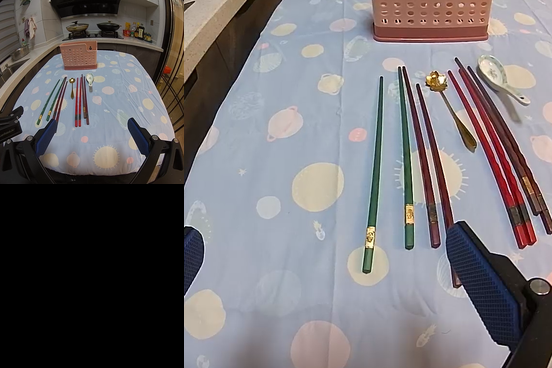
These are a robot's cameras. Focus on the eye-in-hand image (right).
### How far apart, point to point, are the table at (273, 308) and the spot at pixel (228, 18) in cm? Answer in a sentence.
The vector from the table at (273, 308) to the spot at pixel (228, 18) has a length of 52.0 centimetres.

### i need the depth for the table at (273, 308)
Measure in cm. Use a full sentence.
The distance between the camera and the table at (273, 308) comes out to 22.1 centimetres.

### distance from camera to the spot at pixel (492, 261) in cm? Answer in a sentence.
The depth at the spot at pixel (492, 261) is 9.0 centimetres.

